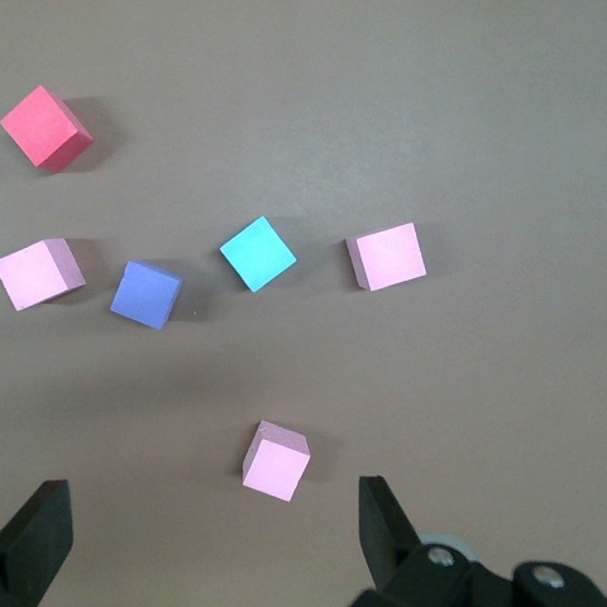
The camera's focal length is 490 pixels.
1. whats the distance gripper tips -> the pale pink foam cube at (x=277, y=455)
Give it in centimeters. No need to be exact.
roughly 41 centimeters
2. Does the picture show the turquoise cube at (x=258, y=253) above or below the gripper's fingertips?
In the picture, the turquoise cube at (x=258, y=253) is above the gripper's fingertips.
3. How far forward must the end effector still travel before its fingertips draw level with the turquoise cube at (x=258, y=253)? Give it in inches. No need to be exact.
15 inches or so.
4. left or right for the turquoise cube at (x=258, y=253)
Right for the turquoise cube at (x=258, y=253).
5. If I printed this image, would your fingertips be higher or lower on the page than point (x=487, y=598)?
The fingertips are higher in the image.
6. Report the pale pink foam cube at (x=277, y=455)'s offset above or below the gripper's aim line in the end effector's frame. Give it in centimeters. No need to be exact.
Move 15 centimeters down.
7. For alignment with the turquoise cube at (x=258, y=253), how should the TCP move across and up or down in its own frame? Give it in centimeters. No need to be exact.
Go 3 centimeters right and 7 centimeters up.
